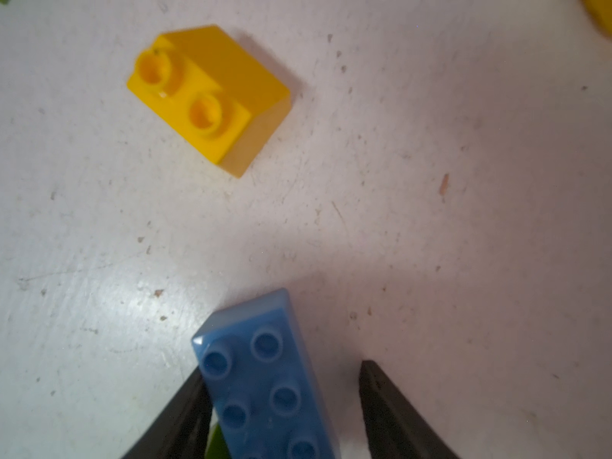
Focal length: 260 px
Prompt: Say the depth of the spot at (487, 44).
(A) 9.5 cm
(B) 6.0 cm
(C) 3.8 cm
Response: (A) 9.5 cm

Prompt: Compute the depth of the spot at (188, 415) in camera coordinates.
(A) 17.9 cm
(B) 6.6 cm
(C) 10.9 cm
Response: (B) 6.6 cm

Prompt: How far apart are the spot at (174, 231) and the spot at (84, 111) in real space, point to point?
(A) 5.4 cm
(B) 14.9 cm
(C) 3.3 cm
(D) 9.0 cm
Response: (A) 5.4 cm

Prompt: The spot at (325, 218) — depth?
(A) 9.6 cm
(B) 6.1 cm
Response: (A) 9.6 cm

Prompt: what depth is the spot at (174, 231) at
(A) 9.4 cm
(B) 13.3 cm
(C) 6.6 cm
Response: (A) 9.4 cm

